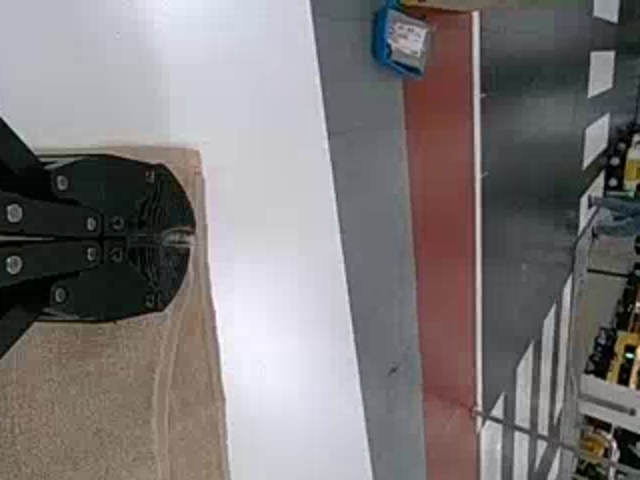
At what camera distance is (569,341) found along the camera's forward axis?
6.090m

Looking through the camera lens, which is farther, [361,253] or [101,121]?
[361,253]

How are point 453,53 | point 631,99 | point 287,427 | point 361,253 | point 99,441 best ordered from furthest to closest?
point 631,99, point 453,53, point 361,253, point 287,427, point 99,441

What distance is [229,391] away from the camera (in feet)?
1.176

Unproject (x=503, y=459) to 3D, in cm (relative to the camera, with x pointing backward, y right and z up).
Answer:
(-410.8, 177.7, -212.7)

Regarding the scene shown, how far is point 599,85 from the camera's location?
5748 millimetres

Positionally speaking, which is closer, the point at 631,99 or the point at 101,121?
the point at 101,121

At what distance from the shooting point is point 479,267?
3.026m

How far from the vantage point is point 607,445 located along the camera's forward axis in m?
7.022

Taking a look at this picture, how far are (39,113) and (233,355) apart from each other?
0.217 metres

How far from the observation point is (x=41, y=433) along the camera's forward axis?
253mm

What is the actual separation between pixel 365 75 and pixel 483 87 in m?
1.327

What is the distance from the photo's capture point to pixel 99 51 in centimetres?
25.2

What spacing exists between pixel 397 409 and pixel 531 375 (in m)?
2.998

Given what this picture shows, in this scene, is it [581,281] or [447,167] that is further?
[581,281]

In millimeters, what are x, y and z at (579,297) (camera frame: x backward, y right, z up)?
(-6105, 3765, -829)

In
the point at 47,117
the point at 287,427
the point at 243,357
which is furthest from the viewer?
the point at 287,427

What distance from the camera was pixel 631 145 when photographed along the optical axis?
284.50 inches

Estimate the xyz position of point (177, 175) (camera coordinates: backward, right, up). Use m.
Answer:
(-0.297, -0.096, 0.044)

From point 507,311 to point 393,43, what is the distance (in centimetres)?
269.5

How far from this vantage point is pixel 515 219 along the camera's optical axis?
3.549m

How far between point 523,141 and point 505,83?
0.655 metres

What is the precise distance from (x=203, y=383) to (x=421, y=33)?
71.09 inches
